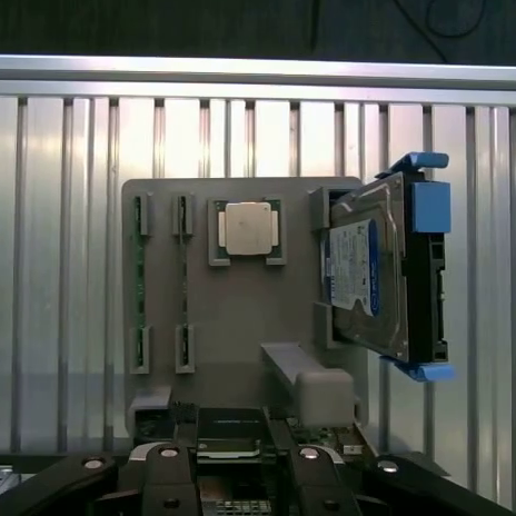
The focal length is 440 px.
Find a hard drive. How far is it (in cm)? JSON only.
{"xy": [383, 249], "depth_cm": 24.9}
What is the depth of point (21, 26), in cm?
121.9
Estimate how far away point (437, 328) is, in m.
0.227
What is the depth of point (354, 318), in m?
0.296
